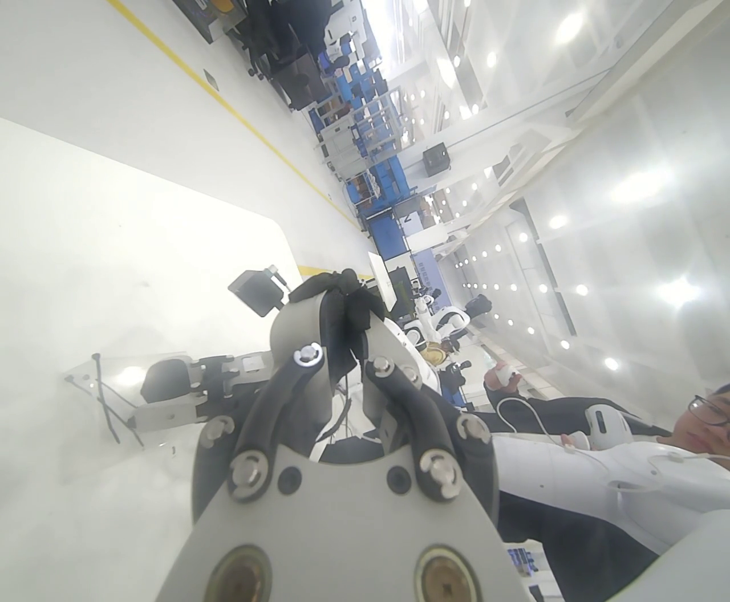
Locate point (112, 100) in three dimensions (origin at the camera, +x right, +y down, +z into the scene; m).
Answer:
(-1.071, -0.894, 1.142)

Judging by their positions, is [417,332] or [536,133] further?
[536,133]

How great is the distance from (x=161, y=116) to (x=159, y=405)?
1.821 metres

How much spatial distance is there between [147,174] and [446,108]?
22.767 feet

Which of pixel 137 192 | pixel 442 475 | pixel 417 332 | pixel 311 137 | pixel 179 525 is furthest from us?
pixel 311 137

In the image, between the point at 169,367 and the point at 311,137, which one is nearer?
the point at 169,367

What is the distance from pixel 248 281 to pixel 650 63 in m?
6.769

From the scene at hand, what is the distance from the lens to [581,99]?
4.501m

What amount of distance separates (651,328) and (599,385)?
1489 millimetres

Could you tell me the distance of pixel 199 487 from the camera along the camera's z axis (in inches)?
2.55

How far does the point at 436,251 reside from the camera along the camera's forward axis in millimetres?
6716

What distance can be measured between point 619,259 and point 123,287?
6317 millimetres

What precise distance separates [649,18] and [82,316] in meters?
6.680

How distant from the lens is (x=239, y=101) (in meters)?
2.359

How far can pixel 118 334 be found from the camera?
11.19 inches

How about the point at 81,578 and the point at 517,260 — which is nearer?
the point at 81,578

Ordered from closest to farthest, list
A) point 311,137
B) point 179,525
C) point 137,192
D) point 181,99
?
point 179,525 < point 137,192 < point 181,99 < point 311,137

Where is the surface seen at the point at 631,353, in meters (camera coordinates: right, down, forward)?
(4.799, 0.937, 4.357)

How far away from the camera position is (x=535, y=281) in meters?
5.901

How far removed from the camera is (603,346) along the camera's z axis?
15.694 ft

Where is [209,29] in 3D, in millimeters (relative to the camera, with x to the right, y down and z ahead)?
(-1220, -2321, 2192)

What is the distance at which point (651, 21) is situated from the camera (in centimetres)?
350.4

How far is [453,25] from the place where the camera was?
4.810 m
